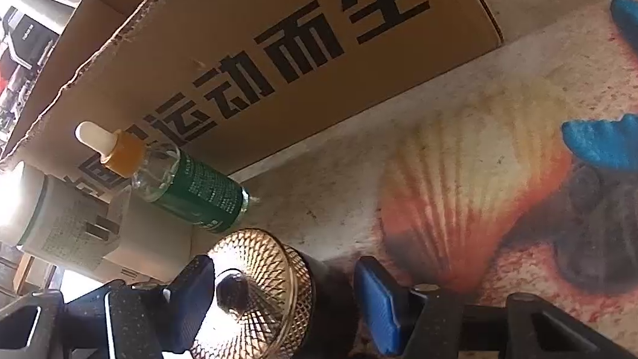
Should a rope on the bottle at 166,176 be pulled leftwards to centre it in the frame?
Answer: No.
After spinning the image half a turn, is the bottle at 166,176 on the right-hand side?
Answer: Yes.
